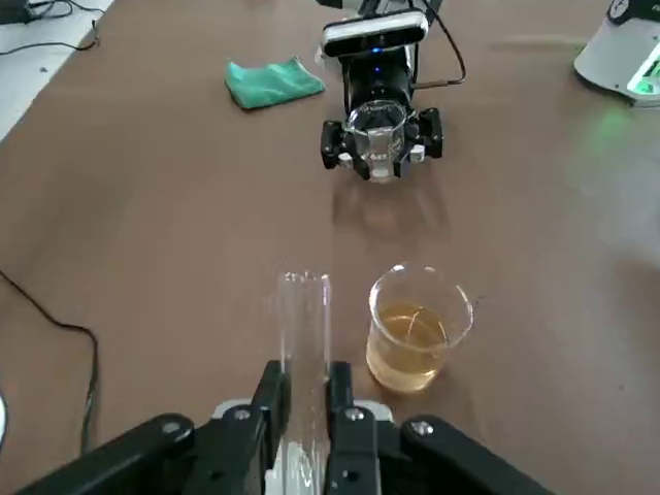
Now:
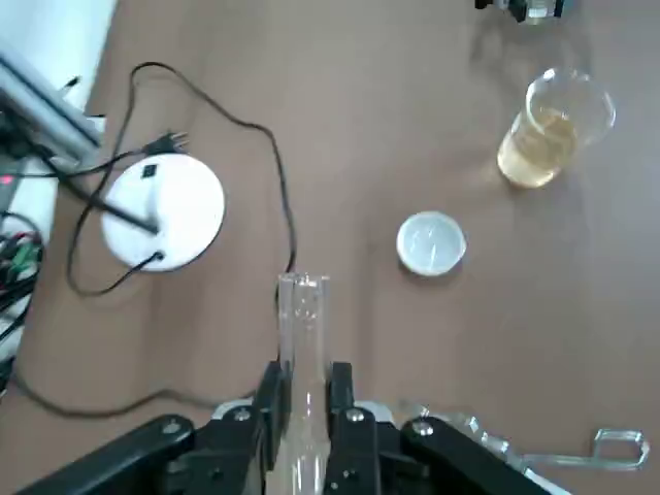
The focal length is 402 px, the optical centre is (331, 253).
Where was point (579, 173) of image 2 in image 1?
[464, 370]
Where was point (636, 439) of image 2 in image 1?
out of view
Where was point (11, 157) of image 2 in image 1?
out of view
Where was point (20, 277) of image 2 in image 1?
out of view
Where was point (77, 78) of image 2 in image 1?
out of view
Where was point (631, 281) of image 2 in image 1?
out of view
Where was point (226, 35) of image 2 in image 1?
[74, 226]
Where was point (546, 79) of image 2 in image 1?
[395, 271]
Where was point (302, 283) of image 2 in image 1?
moved
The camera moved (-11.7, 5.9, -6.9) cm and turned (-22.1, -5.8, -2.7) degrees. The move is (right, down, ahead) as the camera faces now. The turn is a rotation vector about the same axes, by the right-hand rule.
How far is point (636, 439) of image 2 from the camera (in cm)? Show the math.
Same point in image 1: out of view, so can't triangulate
Depth ≈ 36.9 cm
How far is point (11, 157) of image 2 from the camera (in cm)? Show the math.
Same point in image 1: out of view, so can't triangulate
Depth ≈ 47.9 cm
